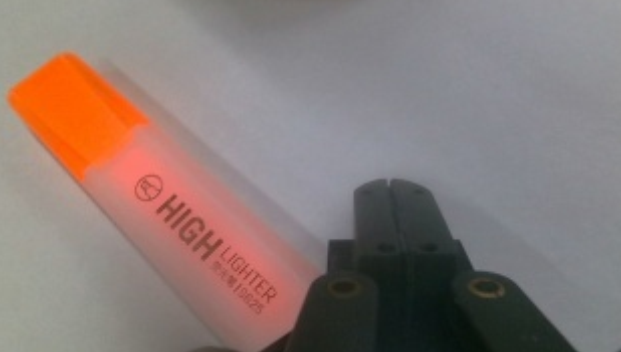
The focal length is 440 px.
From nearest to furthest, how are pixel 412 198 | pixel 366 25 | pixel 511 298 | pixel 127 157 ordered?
1. pixel 511 298
2. pixel 412 198
3. pixel 127 157
4. pixel 366 25

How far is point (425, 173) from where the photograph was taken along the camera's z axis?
0.381 ft

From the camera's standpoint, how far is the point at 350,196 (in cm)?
11.7

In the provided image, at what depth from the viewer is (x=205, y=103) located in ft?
0.445

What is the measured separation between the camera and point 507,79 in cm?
12.5

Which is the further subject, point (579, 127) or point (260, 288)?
point (579, 127)

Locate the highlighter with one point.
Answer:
(173,222)

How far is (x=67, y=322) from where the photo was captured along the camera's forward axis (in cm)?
11.3

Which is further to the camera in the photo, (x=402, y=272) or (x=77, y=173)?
(x=77, y=173)

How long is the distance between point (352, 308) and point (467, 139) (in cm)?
7.3

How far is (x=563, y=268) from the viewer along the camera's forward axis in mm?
101

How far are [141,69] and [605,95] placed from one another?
14.1cm

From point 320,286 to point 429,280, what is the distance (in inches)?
0.75

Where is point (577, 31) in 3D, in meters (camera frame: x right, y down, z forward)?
(0.082, -0.045, 0.129)

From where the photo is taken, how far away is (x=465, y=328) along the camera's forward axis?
6.1cm

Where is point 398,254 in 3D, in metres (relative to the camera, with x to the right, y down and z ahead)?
(0.015, 0.013, 0.073)

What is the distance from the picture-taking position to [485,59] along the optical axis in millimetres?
129

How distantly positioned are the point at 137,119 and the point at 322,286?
78 millimetres
